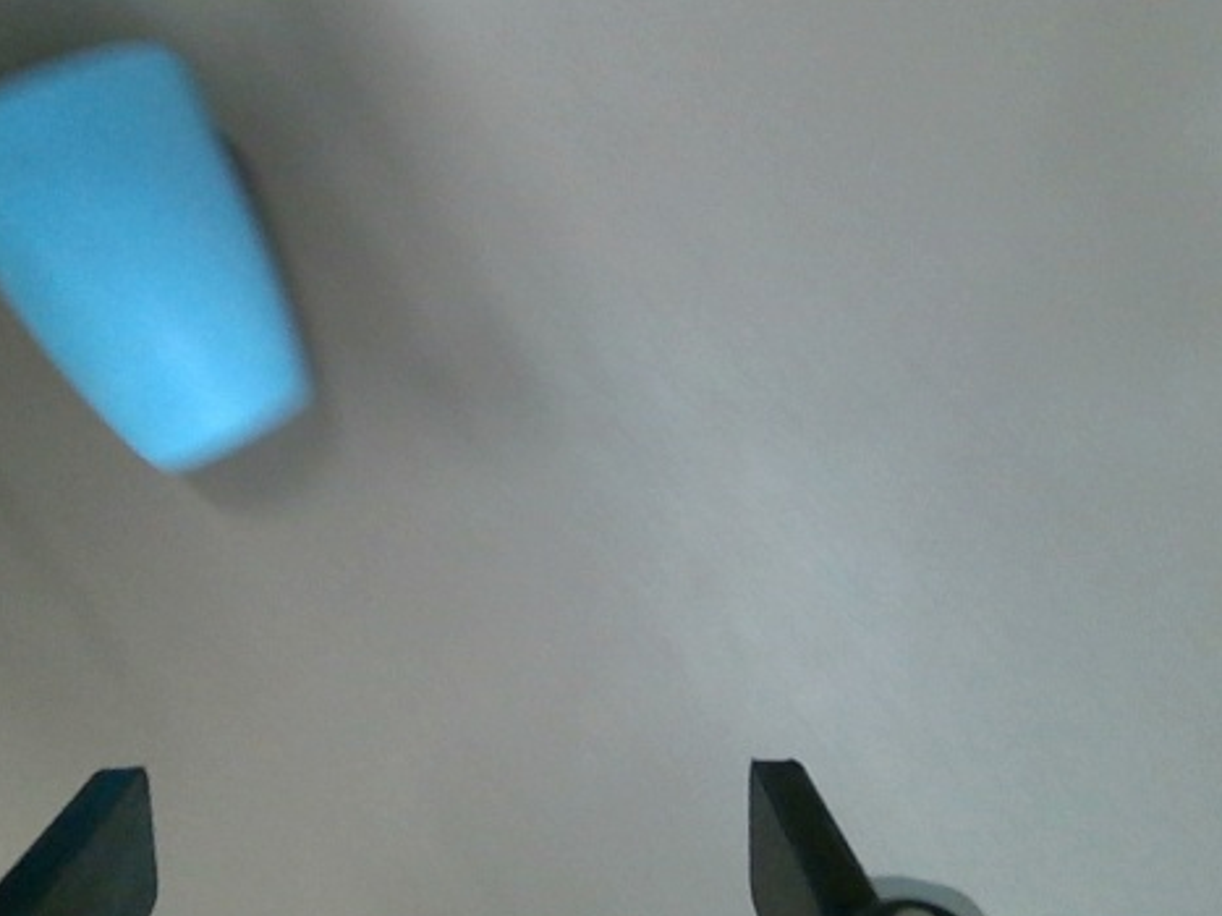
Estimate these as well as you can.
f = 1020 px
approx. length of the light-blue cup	11 cm
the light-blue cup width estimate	7 cm
